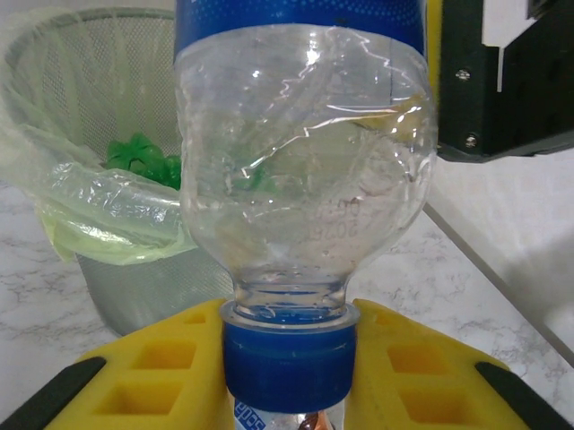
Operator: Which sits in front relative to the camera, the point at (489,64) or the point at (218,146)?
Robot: point at (218,146)
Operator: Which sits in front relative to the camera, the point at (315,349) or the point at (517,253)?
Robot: point at (315,349)
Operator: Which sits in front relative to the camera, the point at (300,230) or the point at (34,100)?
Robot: point at (300,230)
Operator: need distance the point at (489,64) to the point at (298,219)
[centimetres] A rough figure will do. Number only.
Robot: 12
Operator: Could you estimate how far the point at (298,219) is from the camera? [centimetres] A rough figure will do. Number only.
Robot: 7
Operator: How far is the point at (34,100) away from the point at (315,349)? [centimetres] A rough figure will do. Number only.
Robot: 28
